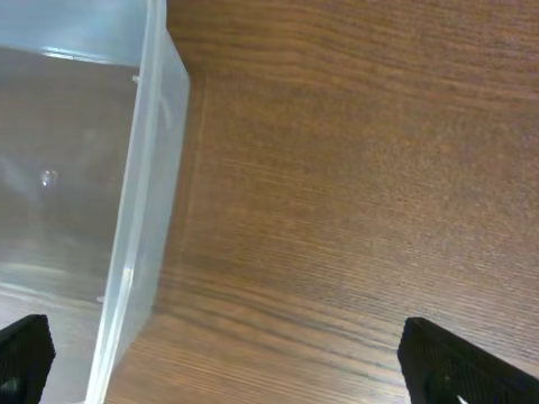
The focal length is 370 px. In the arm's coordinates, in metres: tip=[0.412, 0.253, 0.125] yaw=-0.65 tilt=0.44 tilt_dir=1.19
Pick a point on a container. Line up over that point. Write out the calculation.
Container: pixel (26, 90)
Where the gripper would land: (248, 254)
Error right in the image: about -0.151 m
Error up in the image: about 0.108 m
Image right, in the arm's axes = (cos(yaw), sin(yaw)) = (cos(-0.65), sin(-0.65)) = (0.796, -0.605)
Image up, in the arm's axes = (-sin(yaw), cos(yaw)) = (0.605, 0.796)
Move = error right * image right + error up * image up = -0.151 * (0.796, -0.605) + 0.108 * (0.605, 0.796) = (-0.055, 0.177) m
Goal = tip + move = (0.412, 0.253) + (-0.055, 0.177) = (0.357, 0.430) m
Length of the move = sqrt((-0.055)^2 + 0.177^2) = 0.185 m
Lined up before the move (within 0.02 m)? 0.185 >= 0.02, so no
